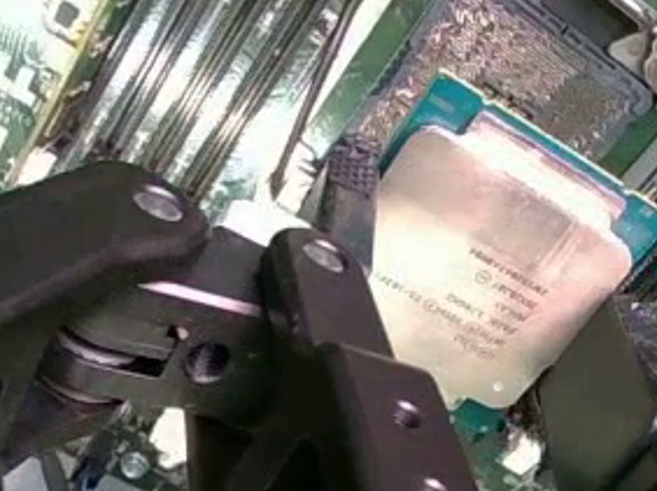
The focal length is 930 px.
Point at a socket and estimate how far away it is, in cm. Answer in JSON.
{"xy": [520, 40], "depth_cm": 19.6}
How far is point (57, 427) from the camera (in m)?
0.098
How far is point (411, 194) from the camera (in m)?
0.140
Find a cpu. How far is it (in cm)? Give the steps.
Location: (504, 259)
Opposite edges: (376, 184), (583, 322)
Span in pixels = √((583 - 376)² + (322 - 184)²) = 249 px
Actual span ≈ 4.1 cm
Distance from the camera = focal length · actual span / span in pixels = 930 · 4.1 / 249 = 15.3 cm
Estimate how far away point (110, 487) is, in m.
0.263
